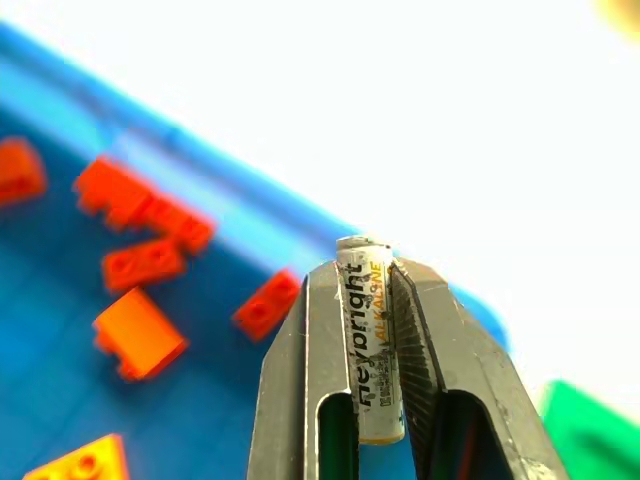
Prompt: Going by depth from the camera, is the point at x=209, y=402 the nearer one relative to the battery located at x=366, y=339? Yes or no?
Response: no

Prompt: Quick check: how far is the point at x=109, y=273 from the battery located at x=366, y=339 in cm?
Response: approx. 12.4cm

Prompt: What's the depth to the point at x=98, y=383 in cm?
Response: approx. 15.3cm

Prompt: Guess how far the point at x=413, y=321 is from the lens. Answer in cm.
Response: approx. 7.0cm

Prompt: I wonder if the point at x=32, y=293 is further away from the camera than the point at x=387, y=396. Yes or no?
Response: yes

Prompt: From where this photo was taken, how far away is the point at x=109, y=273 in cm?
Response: approx. 16.7cm

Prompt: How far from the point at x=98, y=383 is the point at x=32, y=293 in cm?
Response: approx. 5.0cm

